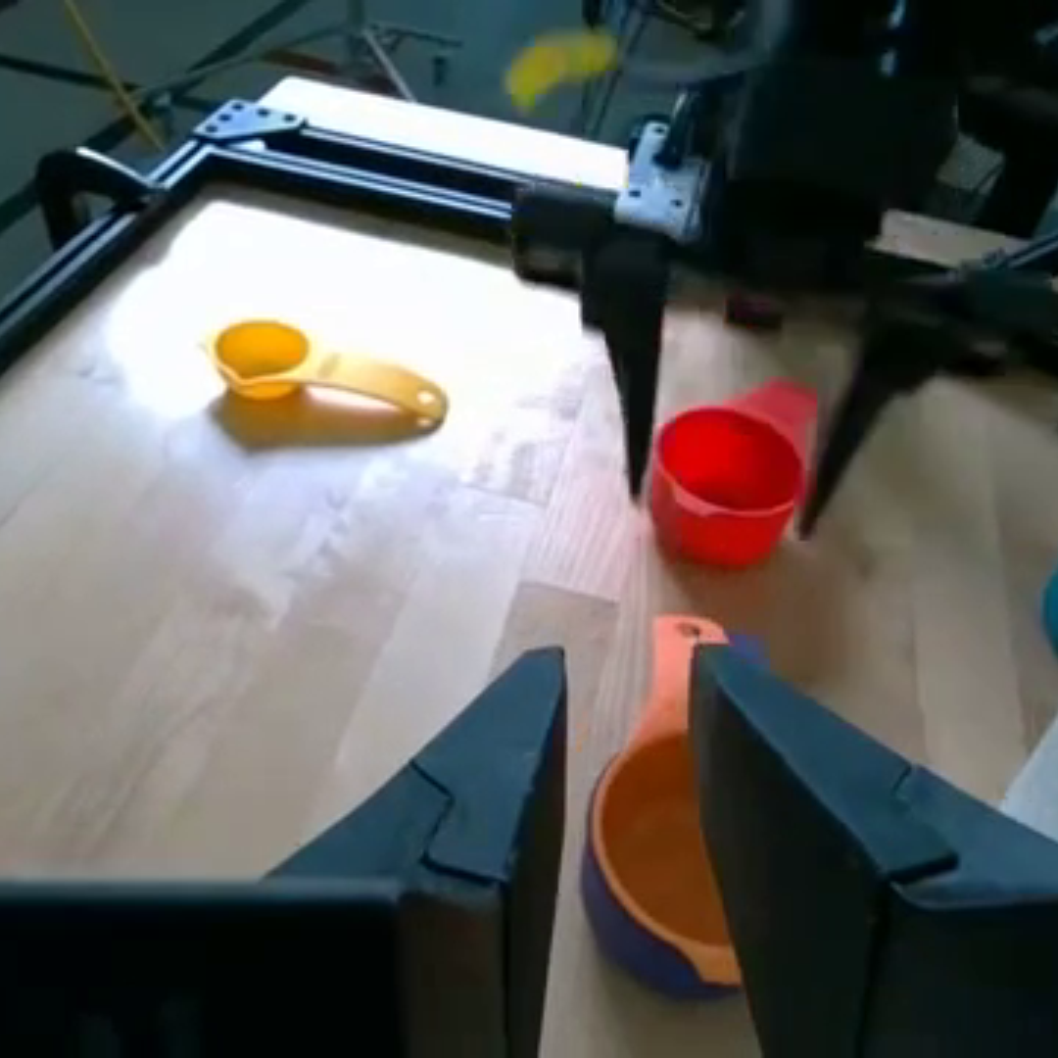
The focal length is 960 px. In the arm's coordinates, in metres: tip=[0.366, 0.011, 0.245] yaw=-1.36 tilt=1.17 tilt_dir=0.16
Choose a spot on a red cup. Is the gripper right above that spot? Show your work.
Red cup: at (733, 445)
Spot straight below the gripper: below the picture
Gap right in the picture ≈ 0.109 m
Gap up in the picture ≈ 0.312 m
Picture right, in the arm's axes = (cos(yaw), sin(yaw)) = (cos(-1.36), sin(-1.36)) = (0.209, -0.978)
Picture up, in the arm's axes = (-sin(yaw), cos(yaw)) = (0.978, 0.209)
Move = gap right × picture right + gap up × picture up = 0.109 × (0.209, -0.978) + 0.312 × (0.978, 0.209) = (0.328, -0.041) m
Goal = tip + move = (0.366, 0.011) + (0.328, -0.041) = (0.694, -0.030) m
Length of the move = √(0.328² + (-0.041)²) = 0.331 m
Lined up (within 0.02 m)? 0.331 ≥ 0.02, so no
